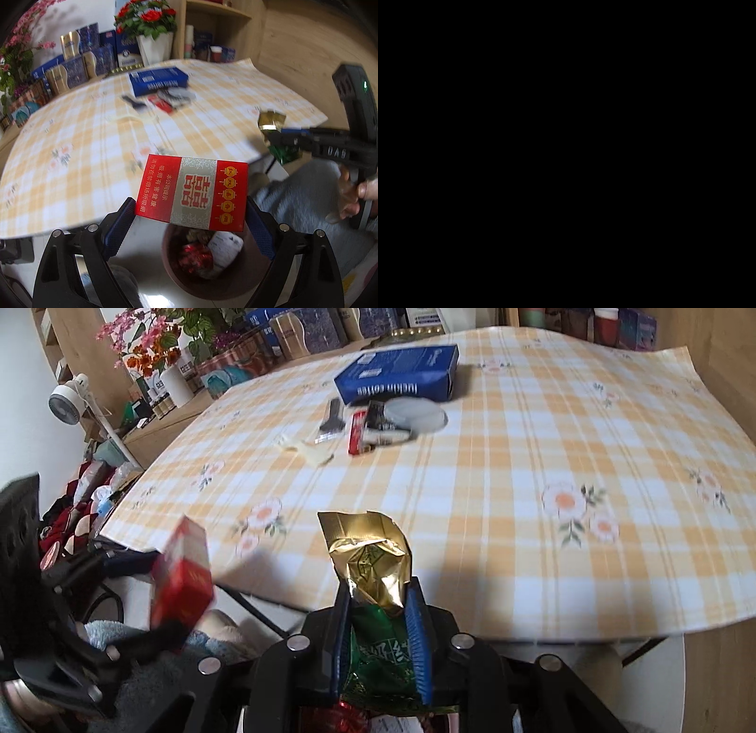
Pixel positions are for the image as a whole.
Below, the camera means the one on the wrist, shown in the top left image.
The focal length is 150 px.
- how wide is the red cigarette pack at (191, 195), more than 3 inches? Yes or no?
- No.
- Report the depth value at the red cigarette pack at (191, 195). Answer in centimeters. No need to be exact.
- Around 11 centimeters.
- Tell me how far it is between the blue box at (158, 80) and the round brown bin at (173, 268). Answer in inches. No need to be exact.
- Around 17 inches.
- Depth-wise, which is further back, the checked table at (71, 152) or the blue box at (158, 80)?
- The blue box.
